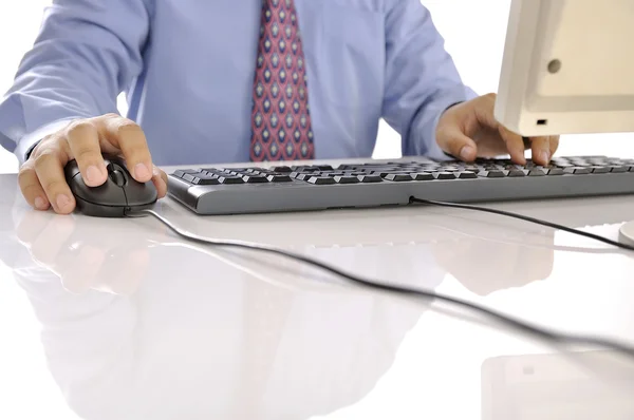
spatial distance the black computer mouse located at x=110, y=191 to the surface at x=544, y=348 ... 351 millimeters
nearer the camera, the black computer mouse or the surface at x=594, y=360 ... the surface at x=594, y=360
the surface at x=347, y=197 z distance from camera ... 746 millimeters
